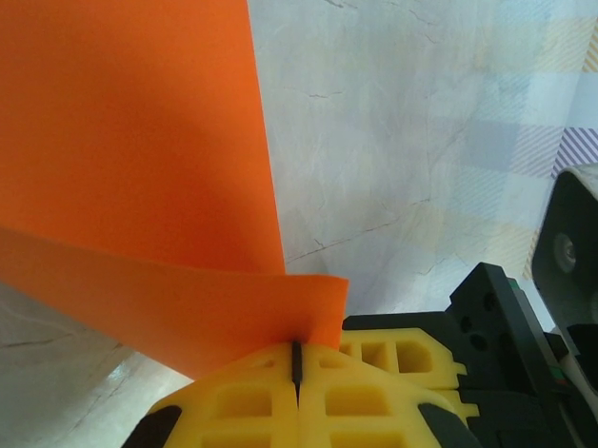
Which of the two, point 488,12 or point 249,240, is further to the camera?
point 488,12

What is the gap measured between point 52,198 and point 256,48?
2.34 inches

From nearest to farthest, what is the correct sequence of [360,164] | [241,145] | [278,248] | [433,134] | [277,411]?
[277,411] < [241,145] < [278,248] < [360,164] < [433,134]

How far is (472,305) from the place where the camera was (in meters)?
0.139

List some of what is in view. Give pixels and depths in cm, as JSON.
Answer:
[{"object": "paper", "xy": [138, 137], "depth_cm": 7.3}]

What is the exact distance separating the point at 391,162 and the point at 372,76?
4.1 cm

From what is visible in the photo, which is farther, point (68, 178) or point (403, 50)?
point (403, 50)

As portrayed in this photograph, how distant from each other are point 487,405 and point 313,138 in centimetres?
9.2

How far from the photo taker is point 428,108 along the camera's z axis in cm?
17.9

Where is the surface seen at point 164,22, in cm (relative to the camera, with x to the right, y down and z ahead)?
(-2.6, -3.9, 7.2)

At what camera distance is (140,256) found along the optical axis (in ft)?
0.260

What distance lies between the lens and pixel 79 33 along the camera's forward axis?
0.062 m

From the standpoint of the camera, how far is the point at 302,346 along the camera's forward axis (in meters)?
0.087

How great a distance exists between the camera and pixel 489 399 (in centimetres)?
10.4

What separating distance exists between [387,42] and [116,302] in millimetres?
127

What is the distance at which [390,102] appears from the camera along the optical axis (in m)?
0.152

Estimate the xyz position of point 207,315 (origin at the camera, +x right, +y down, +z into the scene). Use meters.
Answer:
(-0.019, 0.019, 0.077)

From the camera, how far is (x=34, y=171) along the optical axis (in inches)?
2.42
